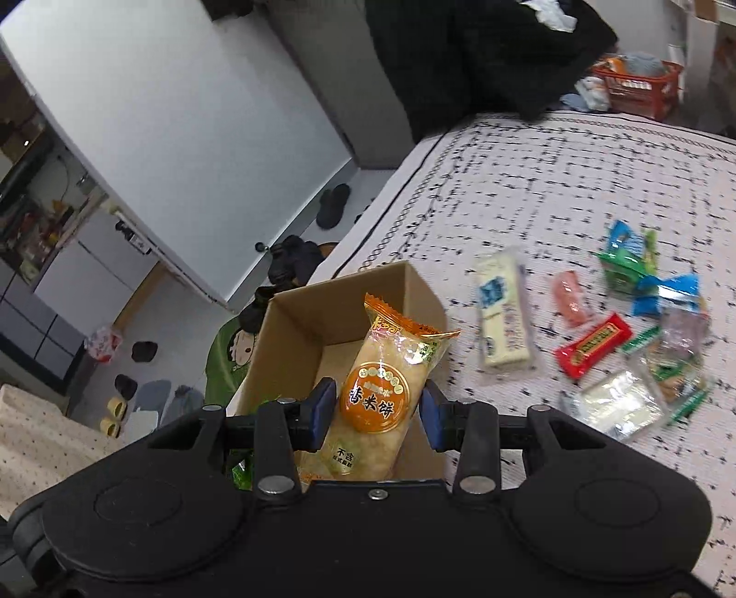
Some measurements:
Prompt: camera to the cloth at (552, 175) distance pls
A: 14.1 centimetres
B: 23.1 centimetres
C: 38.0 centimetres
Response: C

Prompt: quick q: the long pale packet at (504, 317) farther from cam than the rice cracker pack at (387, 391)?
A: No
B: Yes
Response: B

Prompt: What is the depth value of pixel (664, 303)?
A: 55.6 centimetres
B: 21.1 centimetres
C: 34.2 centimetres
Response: B

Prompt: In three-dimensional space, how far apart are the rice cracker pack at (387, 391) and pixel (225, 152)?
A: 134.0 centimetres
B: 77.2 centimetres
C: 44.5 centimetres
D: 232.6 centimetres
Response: A

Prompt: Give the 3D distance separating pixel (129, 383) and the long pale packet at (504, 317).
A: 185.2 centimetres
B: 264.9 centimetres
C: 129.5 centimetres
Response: A

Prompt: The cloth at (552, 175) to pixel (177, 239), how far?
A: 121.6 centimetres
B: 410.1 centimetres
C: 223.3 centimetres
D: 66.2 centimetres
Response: A

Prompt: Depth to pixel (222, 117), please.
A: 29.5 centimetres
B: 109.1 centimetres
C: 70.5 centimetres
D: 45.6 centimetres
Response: B

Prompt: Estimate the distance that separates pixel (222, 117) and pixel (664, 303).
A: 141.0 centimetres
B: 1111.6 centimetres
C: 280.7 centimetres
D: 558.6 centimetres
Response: A

